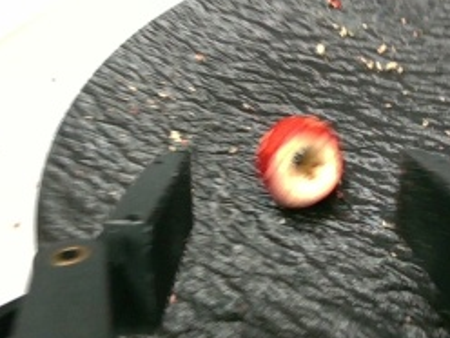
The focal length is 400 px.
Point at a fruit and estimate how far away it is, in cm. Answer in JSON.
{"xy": [300, 160], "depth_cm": 14.1}
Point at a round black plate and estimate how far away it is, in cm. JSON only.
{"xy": [302, 288], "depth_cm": 12.9}
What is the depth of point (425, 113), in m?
0.155
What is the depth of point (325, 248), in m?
0.136
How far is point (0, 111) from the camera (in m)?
0.237
